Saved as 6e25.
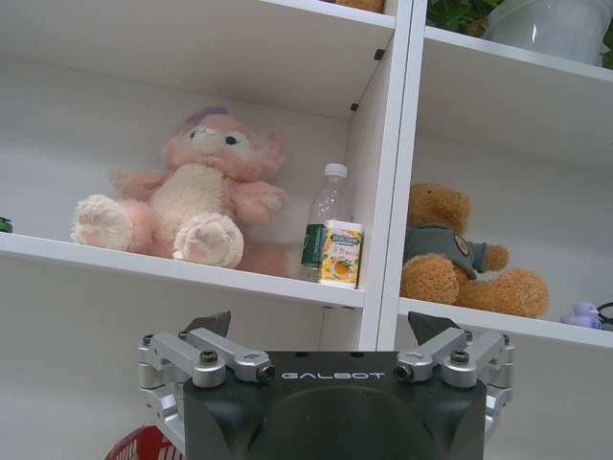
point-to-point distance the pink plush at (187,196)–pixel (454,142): 50.0 centimetres.
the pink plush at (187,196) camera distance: 49.0 centimetres.
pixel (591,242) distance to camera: 70.4 centimetres.
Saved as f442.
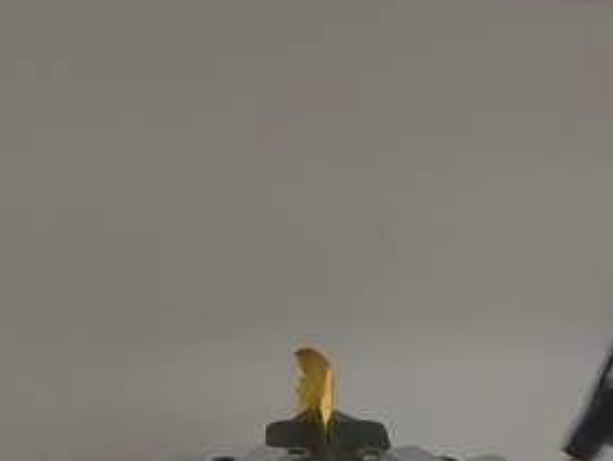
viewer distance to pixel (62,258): 42.4 centimetres.
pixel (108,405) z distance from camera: 44.0 centimetres.
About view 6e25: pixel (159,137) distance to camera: 63.7 centimetres.
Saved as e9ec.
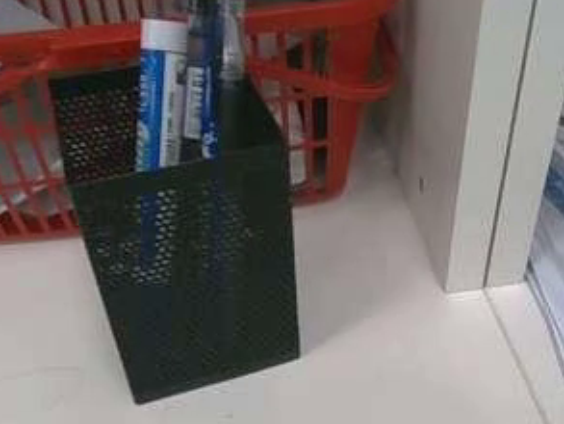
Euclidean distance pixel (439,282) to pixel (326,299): 5.4 centimetres.
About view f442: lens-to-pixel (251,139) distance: 45.6 centimetres.
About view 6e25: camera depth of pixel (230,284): 37.9 centimetres.
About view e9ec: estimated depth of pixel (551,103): 28.1 centimetres.
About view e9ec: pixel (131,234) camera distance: 25.1 centimetres.
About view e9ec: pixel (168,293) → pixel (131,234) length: 3.1 centimetres.
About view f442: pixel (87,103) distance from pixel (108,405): 15.0 centimetres.
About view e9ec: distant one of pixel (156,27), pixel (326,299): Pixel (326,299).
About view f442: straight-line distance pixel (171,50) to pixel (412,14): 13.8 centimetres.
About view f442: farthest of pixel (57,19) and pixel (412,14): Pixel (412,14).
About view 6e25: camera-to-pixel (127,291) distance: 58.7 centimetres.
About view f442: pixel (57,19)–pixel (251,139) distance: 11.2 centimetres.
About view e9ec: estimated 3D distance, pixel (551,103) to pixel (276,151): 11.1 centimetres.
